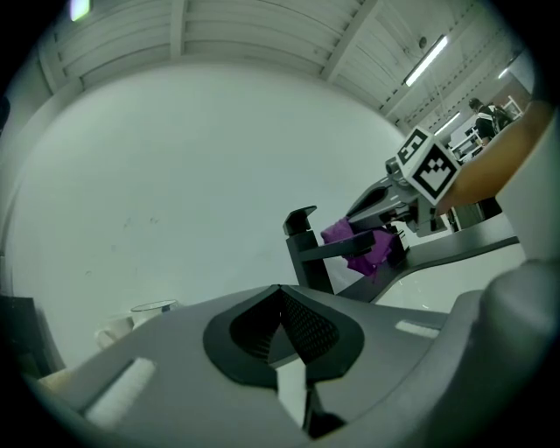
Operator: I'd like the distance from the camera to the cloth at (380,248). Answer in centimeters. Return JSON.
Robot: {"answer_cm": 18.0}
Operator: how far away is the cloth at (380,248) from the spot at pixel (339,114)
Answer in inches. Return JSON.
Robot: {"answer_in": 37.5}
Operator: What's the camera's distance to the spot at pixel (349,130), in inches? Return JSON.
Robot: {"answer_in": 24.7}
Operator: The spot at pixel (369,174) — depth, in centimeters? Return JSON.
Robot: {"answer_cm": 50.6}
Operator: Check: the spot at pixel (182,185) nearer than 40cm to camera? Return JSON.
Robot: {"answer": true}
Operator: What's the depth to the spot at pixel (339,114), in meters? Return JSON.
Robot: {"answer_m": 0.696}
